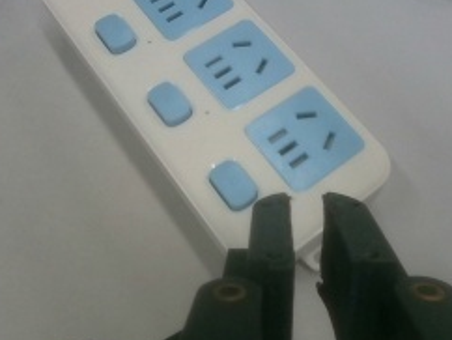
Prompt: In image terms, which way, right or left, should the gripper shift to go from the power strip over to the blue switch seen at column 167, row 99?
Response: left

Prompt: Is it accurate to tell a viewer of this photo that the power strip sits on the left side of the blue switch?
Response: no

